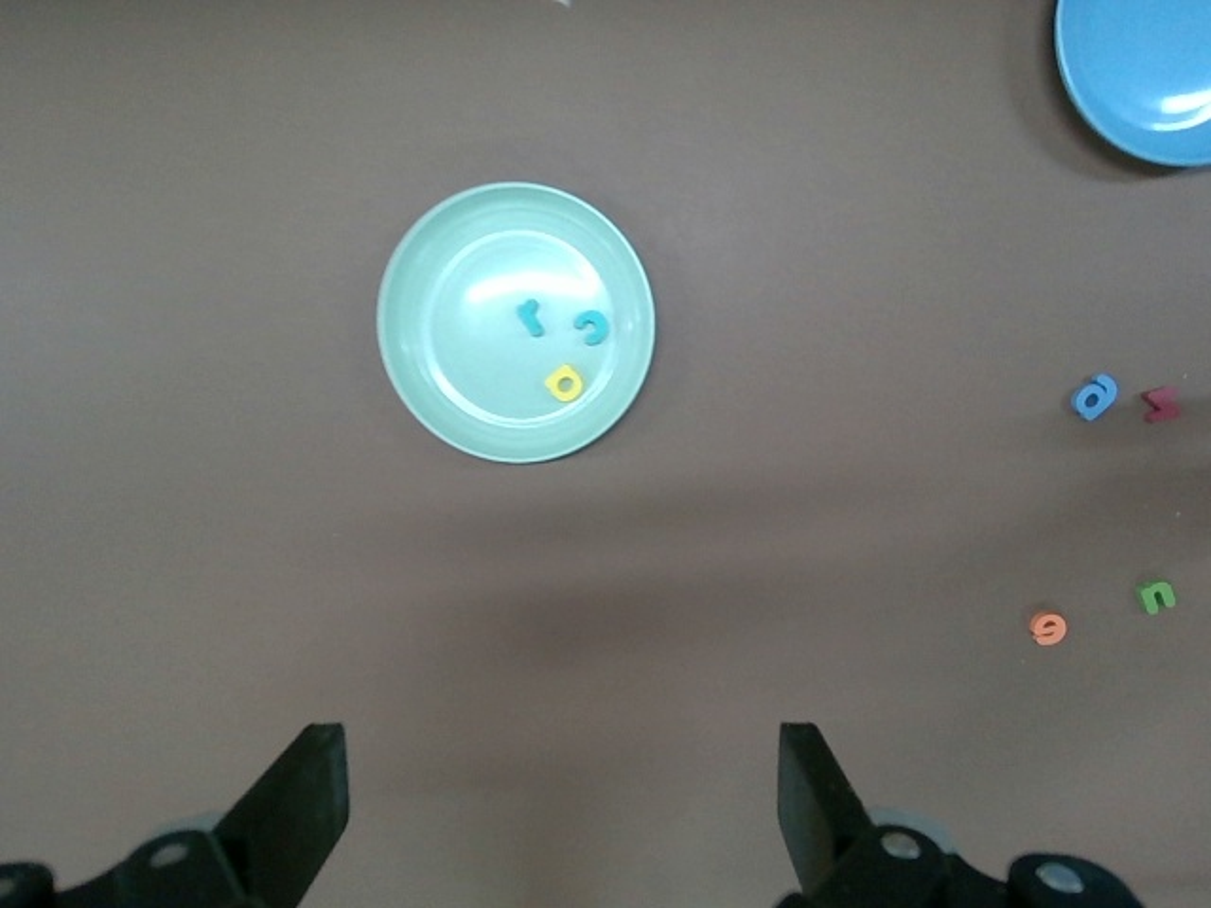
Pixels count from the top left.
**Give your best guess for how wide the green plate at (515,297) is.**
Roughly 19.6 centimeters

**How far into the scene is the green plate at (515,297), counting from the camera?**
Roughly 53.8 centimeters

